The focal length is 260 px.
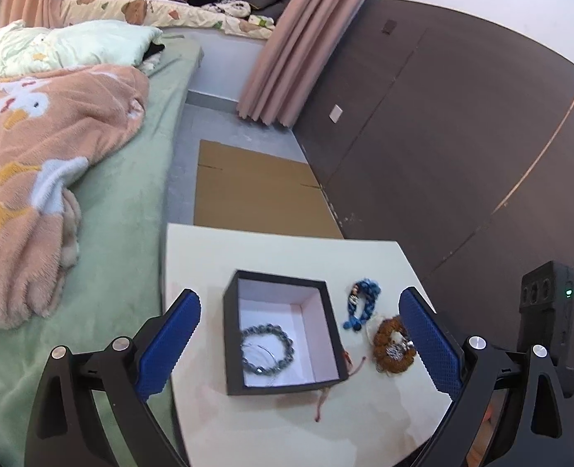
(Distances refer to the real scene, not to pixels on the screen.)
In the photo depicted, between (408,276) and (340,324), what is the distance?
21.5 centimetres

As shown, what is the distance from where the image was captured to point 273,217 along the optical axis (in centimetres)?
111.0

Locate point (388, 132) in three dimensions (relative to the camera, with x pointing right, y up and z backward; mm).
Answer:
(446, 444, -1002)

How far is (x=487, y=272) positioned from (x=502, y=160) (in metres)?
0.353

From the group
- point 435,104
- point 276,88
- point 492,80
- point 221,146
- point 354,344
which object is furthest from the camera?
point 276,88

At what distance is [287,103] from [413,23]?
3.306 ft

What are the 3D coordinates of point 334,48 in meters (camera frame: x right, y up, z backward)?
(0.305, 1.230, -1.353)

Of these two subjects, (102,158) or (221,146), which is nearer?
(102,158)

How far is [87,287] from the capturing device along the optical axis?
20.8 cm

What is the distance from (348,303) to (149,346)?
0.322 metres

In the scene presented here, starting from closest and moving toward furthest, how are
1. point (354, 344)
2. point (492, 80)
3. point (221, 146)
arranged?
point (354, 344)
point (492, 80)
point (221, 146)

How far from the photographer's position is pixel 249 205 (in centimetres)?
110.0

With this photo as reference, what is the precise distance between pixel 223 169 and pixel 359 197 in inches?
26.32

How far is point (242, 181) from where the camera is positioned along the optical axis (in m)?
1.191

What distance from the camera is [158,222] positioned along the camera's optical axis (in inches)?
12.56

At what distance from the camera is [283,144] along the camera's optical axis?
1629 millimetres

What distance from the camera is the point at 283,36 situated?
1159 mm

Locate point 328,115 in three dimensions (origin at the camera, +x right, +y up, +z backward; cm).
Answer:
(24.7, 71.9, -142.1)

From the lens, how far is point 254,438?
186 millimetres

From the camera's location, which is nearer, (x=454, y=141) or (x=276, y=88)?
(x=454, y=141)

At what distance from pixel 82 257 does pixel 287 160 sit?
4.549ft

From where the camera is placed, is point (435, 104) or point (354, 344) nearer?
point (354, 344)

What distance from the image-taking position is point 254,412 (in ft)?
0.676
